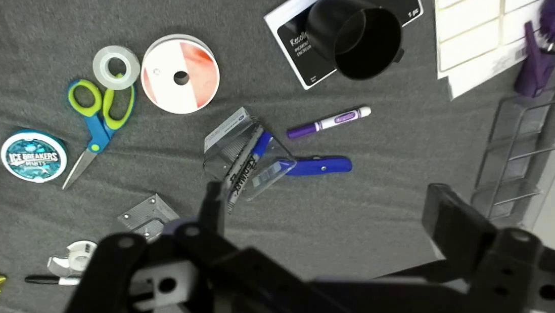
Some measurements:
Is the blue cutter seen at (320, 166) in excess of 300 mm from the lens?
yes
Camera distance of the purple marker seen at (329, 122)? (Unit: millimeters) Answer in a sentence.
Along the camera's viewing axis, the purple marker seen at (329, 122) is 599 mm out.
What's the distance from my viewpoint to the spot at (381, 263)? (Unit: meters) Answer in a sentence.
The range from the camera to the spot at (381, 263) is 0.856 m.
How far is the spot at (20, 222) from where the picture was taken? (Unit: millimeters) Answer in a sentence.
The z-distance from the camera to the spot at (20, 222) is 554 mm.
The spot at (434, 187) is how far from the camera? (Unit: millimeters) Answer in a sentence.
From the lens, the spot at (434, 187) is about 159 mm away.
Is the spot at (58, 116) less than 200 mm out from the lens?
no
